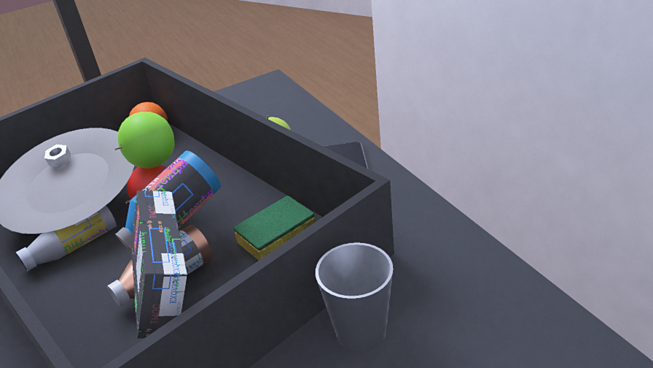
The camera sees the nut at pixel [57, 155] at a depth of ninety-three centimetres.
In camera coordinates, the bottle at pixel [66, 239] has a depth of eighty-three centimetres.
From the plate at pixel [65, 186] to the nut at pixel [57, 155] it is five centimetres.
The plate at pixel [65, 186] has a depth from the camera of ninety-one centimetres.
